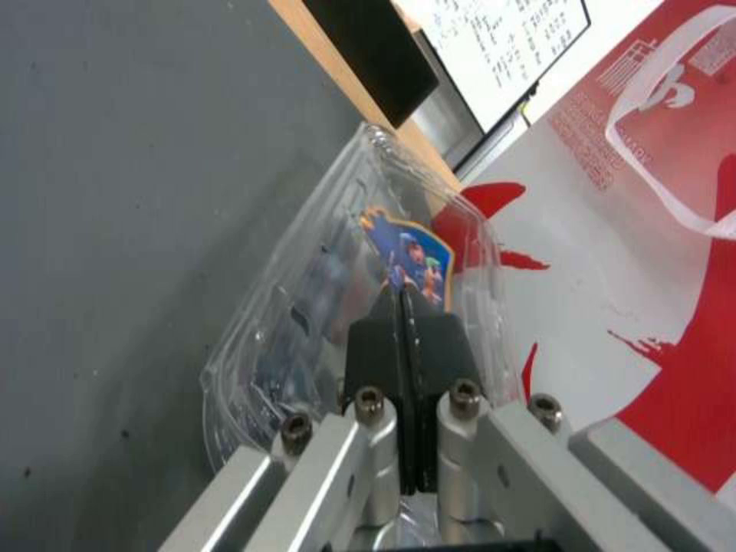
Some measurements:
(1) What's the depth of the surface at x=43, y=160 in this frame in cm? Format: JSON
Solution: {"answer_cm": 10.5}
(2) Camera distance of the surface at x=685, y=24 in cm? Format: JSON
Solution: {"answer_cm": 27.4}
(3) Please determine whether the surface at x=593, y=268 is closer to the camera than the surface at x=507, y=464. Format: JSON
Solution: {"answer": false}
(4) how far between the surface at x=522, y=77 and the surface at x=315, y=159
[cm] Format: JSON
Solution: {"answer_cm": 287.0}
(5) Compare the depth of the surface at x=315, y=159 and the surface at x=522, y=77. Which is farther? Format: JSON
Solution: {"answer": "surface at x=522, y=77"}
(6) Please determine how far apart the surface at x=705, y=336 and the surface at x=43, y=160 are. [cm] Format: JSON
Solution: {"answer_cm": 30.6}
